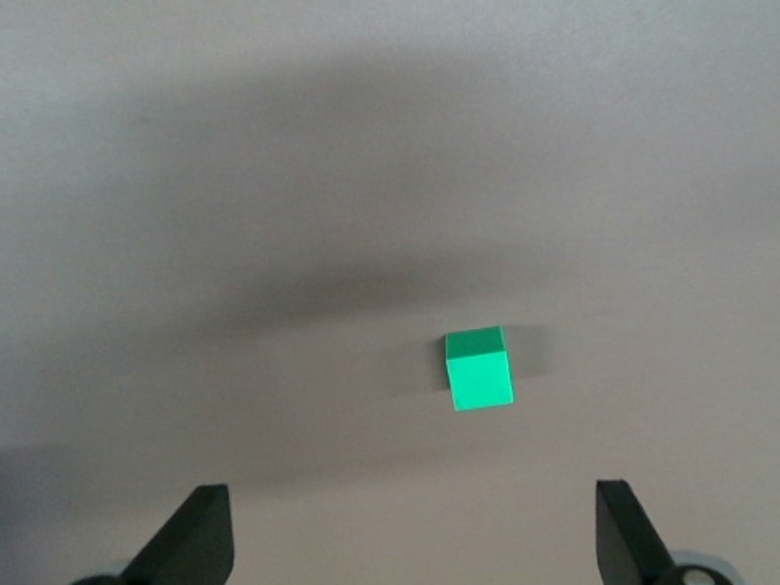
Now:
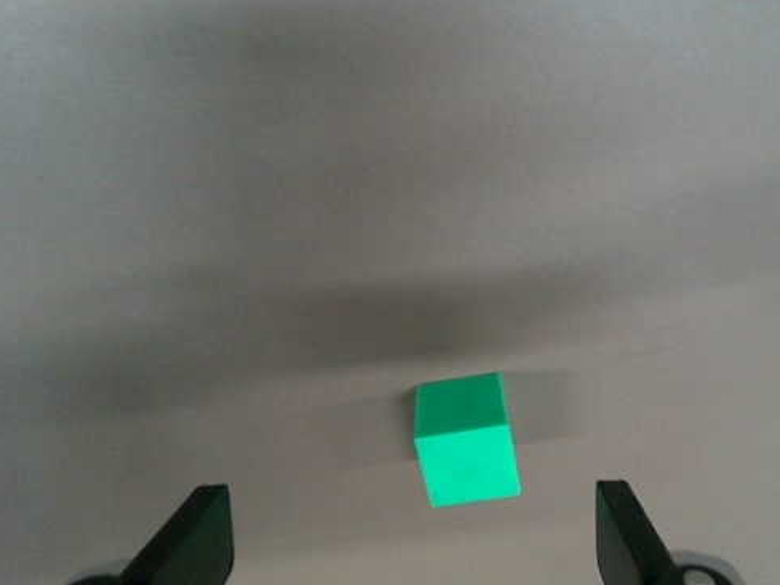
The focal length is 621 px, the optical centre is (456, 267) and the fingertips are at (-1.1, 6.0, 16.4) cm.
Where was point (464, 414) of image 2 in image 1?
[477, 347]
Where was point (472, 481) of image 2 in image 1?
[482, 391]
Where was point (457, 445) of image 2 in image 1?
[472, 365]
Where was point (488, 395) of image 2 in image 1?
[492, 337]
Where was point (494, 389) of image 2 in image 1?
[497, 334]
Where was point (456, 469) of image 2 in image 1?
[471, 382]
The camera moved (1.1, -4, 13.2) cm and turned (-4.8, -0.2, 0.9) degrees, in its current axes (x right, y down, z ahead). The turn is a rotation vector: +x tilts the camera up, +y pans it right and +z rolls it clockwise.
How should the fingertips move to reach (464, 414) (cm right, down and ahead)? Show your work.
In image 1: (477, 347)
Lens distortion: small
Without the rotation = (477, 347) rotated by (4.8, 0.2, -0.9) degrees = (480, 294)
Disparity in y = 294 - 414 = -120 px
Pixels from centre = 294 - 267 = 27 px
Depth = (focal length × move down - pixels from centre × move ahead) / disparity = (621 × (-4) - 27 × 13.2) / (-120) = (-2484 - 356.4) / (-120) = -2840.4 / (-120) = 23.7 cm
Right of the camera = (x - centre x) × depth / focal length = (464 - 456) × 23.7 / 621 = 0.3 cm
Down from the camera = (y - centre y) × depth / focal length = (414 - 267) × 23.7 / 621 = 5.6 cm
Offset = (right, down, depth) - fingertips = (0.3, 5.6, 23.7) - (-1.1, 6.0, 16.4) = (1.4, -0.4, 7.3) cm
Is that point where the fingertips would close? no
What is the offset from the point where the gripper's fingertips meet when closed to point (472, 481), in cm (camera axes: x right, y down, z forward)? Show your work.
In image 1: (482, 391)
Lens distortion: small
Without the rotation = (482, 391) rotated by (4.8, 0.2, -0.9) degrees = (485, 337)
Disparity in y = 337 - 481 = -144 px
Pixels from centre = 337 - 267 = 70 px
Depth = (focal length × move down - pixels from centre × move ahead) / disparity = (621 × (-4) - 70 × 13.2) / (-144) = (-2484 - 924) / (-144) = -3408 / (-144) = 23.7 cm
Right of the camera = (x - centre x) × depth / focal length = (472 - 456) × 23.7 / 621 = 0.6 cm
Down from the camera = (y - centre y) × depth / focal length = (481 - 267) × 23.7 / 621 = 8.2 cm
Offset = (right, down, depth) - fingertips = (0.6, 8.2, 23.7) - (-1.1, 6.0, 16.4) = (1.7, 2.2, 7.3) cm
Is that point where the fingertips would close? no
